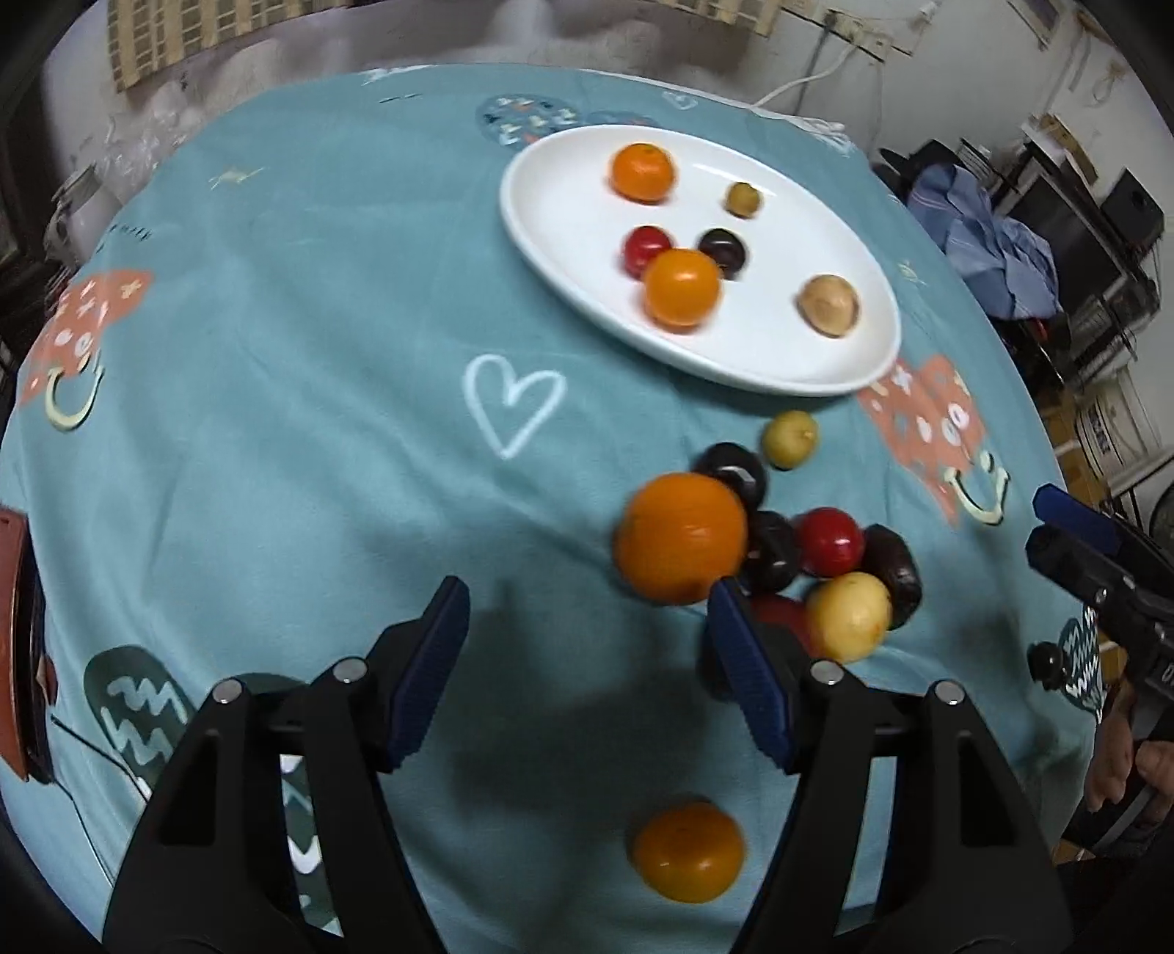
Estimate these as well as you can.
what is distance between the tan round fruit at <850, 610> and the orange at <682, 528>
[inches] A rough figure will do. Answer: 3 inches.
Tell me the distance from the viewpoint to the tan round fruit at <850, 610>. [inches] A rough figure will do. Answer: 6 inches.
